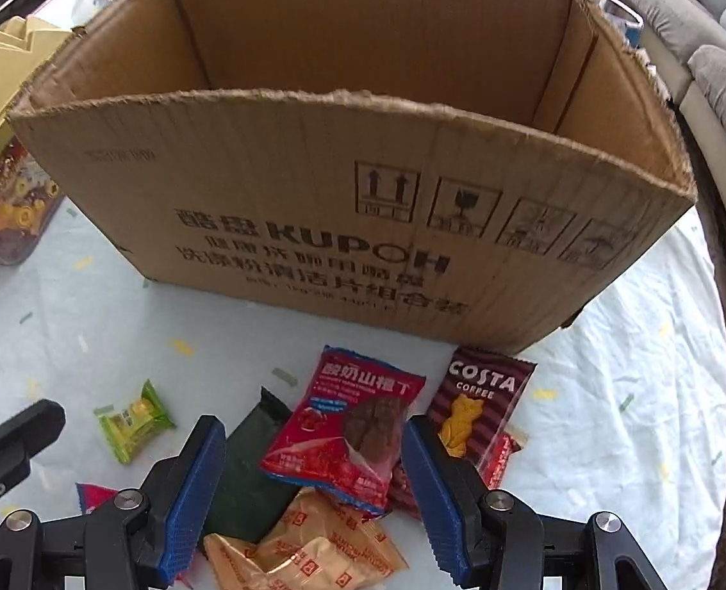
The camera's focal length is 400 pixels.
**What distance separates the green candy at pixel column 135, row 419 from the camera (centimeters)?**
17.4 centimeters.

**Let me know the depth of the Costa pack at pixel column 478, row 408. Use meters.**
0.177 meters.

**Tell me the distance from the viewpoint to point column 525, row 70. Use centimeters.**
18.6 centimeters.

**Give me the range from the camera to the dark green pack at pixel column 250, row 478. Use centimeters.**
16.9 centimeters.

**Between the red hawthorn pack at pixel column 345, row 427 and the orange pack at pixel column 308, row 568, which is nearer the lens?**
The orange pack.

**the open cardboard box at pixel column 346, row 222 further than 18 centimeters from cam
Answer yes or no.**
No.

